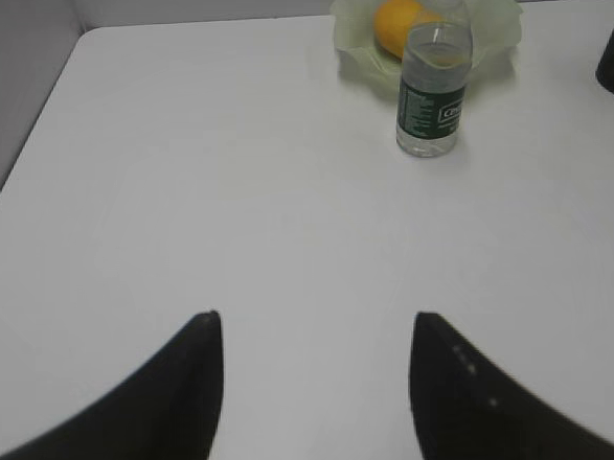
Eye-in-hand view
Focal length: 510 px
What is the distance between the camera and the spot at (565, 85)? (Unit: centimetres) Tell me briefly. I'd say 56.0cm.
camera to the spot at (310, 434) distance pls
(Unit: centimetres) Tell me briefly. About 33.9cm from the camera.
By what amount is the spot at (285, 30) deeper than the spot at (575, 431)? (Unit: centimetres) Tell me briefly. Roughly 59.3cm.
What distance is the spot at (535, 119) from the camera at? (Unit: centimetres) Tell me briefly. It's about 52.8cm away.
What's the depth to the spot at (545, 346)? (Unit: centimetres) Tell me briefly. I'd say 37.0cm.
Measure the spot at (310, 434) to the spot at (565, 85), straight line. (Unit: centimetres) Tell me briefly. My estimate is 45.8cm.
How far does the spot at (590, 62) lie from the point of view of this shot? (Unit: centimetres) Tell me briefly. The camera is 58.6cm from the spot at (590, 62).
